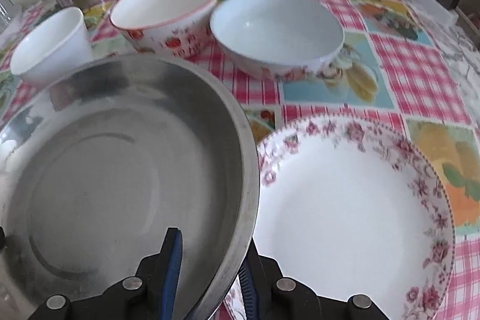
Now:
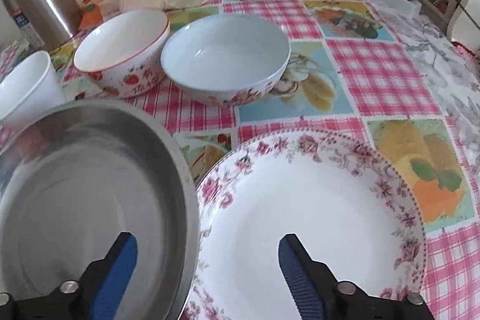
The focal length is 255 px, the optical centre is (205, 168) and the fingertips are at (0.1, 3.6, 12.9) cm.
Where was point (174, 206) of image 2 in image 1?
[224, 177]
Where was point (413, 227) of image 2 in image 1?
[444, 229]
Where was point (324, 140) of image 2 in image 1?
[371, 129]
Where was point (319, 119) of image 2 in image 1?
[362, 109]
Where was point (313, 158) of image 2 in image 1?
[358, 146]
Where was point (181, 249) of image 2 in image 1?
[228, 225]
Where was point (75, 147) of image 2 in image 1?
[109, 107]
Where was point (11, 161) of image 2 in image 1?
[34, 116]
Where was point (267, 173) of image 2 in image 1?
[313, 155]
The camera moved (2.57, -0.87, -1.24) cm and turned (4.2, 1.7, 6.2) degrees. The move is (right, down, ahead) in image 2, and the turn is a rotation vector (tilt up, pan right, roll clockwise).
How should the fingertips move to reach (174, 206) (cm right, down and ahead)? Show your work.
Match in image 1: (224, 177)
Lens distortion: small
With the camera's turn undone = (224, 177) rotated by (-4.2, -1.7, -6.2) degrees = (218, 194)
Parallax in x = 218 − 174 = 44 px
Pixels from centre = 218 − 205 = 13 px
Depth = (focal length × move right − pixels from centre × move ahead) ÷ parallax = (255 × 2.57 − 13 × (-1.24)) ÷ 44 = (655.35 − (-16.12)) ÷ 44 = 671.47 ÷ 44 = 15.3 cm
Right of the camera = (x − centre x) × depth ÷ focal length = (174 − 205) × 15.3 ÷ 255 = -1.9 cm
Down from the camera = (y − centre y) × depth ÷ focal length = (206 − 168) × 15.3 ÷ 255 = 2.3 cm
From the fingertips = (right, down, depth) − fingertips = (-1.9, 2.3, 15.3) − (0.1, 3.6, 12.9) = (-2.0, -1.3, 2.4) cm
Between the fingers? no
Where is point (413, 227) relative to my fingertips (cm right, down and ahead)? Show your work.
Match in image 1: (444, 229)
Lens distortion: too large to triangulate
Estimated depth ≈ 13.5 cm
Right of the camera ≈ 15.0 cm
Down from the camera ≈ 4.2 cm
From the fingertips = (right, down, depth) − fingertips = (15.0, 4.2, 13.5) − (0.1, 3.6, 12.9) = (14.9, 0.6, 0.6) cm
Between the fingers? no
